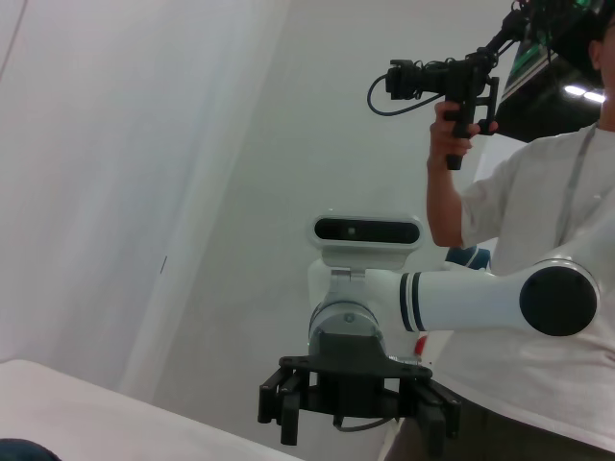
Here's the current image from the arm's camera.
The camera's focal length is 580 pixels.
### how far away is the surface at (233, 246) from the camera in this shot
151.6 centimetres or so.

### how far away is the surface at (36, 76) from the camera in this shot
60.9 centimetres or so.

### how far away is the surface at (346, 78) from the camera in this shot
149.7 centimetres or so.

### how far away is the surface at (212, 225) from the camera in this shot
151.0 centimetres or so.

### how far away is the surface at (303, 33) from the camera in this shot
149.0 centimetres or so.

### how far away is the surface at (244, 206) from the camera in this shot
151.1 centimetres or so.

